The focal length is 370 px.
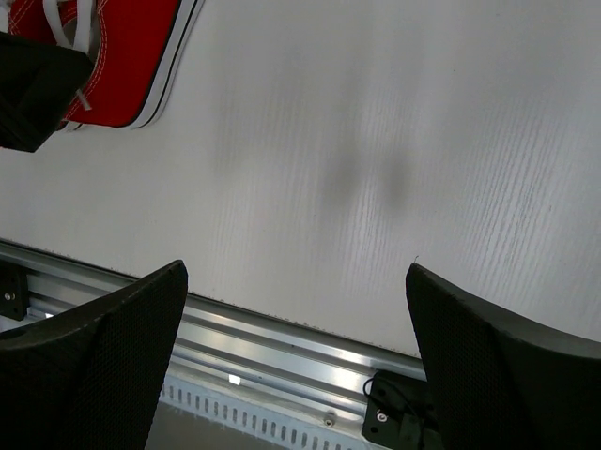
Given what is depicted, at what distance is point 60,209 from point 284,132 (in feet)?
0.88

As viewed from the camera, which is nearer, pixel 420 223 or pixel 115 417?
pixel 115 417

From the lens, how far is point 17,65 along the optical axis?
0.679 ft

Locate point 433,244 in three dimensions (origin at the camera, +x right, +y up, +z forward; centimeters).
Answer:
(10.0, -1.5, 27.8)

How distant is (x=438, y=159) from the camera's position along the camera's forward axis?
263mm

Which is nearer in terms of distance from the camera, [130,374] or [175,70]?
[130,374]

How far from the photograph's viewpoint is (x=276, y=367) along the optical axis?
1.150 feet

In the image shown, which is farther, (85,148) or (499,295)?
(85,148)

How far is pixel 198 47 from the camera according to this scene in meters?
0.30

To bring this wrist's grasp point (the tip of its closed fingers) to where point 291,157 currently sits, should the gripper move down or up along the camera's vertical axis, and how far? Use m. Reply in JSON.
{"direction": "up", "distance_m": 0.072}

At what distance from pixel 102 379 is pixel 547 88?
0.28 m

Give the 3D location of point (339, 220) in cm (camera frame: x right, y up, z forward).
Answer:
(3.0, 0.3, 29.7)

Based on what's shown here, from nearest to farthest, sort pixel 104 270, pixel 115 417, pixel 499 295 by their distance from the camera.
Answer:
1. pixel 115 417
2. pixel 499 295
3. pixel 104 270

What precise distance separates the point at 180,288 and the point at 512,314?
0.11 metres

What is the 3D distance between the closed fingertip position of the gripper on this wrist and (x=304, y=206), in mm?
157

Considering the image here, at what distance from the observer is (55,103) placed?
22.5 cm

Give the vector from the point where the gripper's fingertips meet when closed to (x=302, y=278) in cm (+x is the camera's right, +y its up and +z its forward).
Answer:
(0.4, -2.9, 17.0)

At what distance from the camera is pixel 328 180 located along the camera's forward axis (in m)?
0.29

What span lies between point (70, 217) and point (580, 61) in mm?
458

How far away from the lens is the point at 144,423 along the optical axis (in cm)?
11.2

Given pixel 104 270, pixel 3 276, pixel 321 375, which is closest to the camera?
pixel 321 375

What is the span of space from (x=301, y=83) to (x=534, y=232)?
0.20 m

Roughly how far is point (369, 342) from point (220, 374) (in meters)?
0.16

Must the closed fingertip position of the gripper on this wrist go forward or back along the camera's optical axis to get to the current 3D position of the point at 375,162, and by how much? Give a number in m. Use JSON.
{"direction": "forward", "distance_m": 0.128}

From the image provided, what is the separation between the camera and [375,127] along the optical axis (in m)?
0.27

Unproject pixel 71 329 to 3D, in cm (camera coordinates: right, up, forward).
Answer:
(-5.2, -2.4, 8.2)

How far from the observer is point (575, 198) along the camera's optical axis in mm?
242
